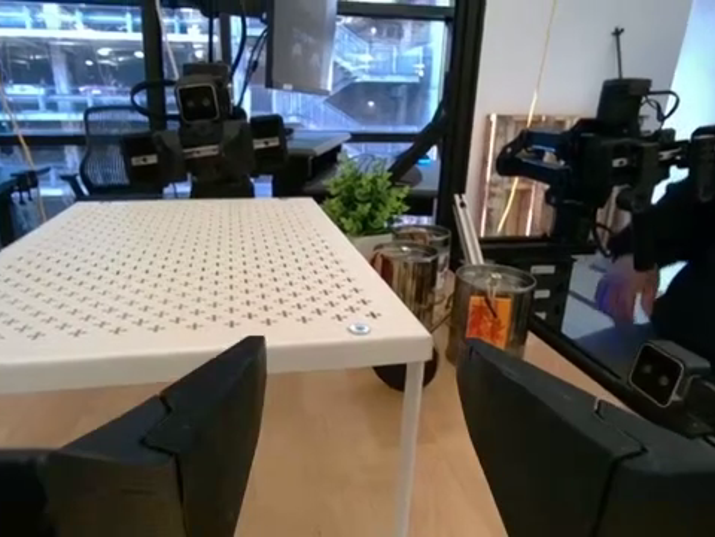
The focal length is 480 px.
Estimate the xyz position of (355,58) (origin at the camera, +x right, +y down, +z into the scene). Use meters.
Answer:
(-0.024, -1.424, 3.299)

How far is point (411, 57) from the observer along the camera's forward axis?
3.352 metres

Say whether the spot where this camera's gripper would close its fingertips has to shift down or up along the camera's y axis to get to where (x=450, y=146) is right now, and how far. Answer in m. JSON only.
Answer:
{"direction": "up", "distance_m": 0.208}

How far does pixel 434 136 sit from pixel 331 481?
572mm

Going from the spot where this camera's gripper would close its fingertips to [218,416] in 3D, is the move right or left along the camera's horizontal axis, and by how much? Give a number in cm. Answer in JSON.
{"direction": "left", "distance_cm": 2.1}

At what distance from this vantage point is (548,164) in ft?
2.906

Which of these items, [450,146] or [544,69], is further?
[544,69]

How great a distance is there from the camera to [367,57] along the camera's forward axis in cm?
330.7

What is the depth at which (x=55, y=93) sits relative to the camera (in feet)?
9.374

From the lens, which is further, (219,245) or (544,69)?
(544,69)

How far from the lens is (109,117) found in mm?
2953

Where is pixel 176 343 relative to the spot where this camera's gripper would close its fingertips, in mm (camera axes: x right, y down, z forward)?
(-73, 10, 76)

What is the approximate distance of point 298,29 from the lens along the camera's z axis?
46.16 inches

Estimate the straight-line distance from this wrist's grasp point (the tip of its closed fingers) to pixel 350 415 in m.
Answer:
0.311

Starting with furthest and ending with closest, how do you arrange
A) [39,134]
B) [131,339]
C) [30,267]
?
[39,134], [30,267], [131,339]

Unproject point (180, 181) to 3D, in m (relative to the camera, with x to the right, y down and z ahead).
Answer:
(-0.204, -0.100, 0.540)

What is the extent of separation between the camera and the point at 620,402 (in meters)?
0.464

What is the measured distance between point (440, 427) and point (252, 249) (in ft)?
0.705

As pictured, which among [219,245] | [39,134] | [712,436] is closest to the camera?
[219,245]

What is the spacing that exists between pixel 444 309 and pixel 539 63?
309.1cm

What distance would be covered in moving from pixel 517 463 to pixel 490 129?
3525 millimetres

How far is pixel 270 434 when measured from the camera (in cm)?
36.9

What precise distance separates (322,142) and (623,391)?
0.906 meters

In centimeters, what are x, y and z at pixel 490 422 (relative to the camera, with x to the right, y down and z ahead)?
(2.4, 2.9, 9.1)

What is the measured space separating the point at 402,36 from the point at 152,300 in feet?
11.446

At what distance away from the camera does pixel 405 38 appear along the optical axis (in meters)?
3.311
